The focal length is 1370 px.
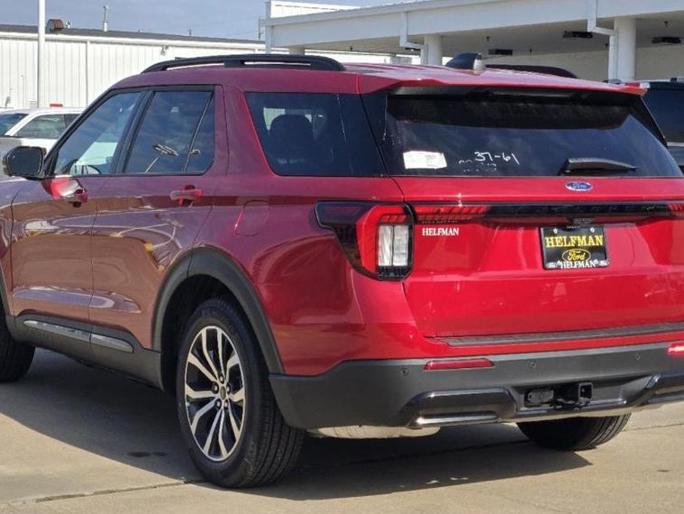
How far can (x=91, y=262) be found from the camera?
6853 mm

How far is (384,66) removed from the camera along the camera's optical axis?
620cm

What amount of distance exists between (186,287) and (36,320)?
1637 mm

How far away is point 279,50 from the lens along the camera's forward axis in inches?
1410

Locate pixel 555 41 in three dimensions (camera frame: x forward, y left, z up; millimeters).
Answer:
(31042, -4845, 4896)

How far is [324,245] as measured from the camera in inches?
205

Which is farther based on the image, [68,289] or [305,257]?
[68,289]

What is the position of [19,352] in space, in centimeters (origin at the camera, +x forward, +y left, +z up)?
(798, 189, -56)

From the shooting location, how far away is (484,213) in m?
5.26

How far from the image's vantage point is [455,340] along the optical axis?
522 centimetres

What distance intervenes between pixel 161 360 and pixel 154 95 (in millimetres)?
1363

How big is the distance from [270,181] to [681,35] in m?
25.2

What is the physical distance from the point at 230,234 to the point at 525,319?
1.27 meters

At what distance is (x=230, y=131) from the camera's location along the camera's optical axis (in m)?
5.94

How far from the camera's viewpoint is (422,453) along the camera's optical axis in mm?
6547

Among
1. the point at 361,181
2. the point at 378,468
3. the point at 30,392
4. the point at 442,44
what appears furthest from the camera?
the point at 442,44

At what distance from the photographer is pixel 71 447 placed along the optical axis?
6.49m

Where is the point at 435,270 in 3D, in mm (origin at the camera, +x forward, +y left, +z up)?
(5194, -356, -50)

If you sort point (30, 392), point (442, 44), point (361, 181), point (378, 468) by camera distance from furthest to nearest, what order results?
point (442, 44), point (30, 392), point (378, 468), point (361, 181)

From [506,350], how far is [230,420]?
124 centimetres

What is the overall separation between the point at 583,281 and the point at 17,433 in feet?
9.84

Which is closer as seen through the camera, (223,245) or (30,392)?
(223,245)
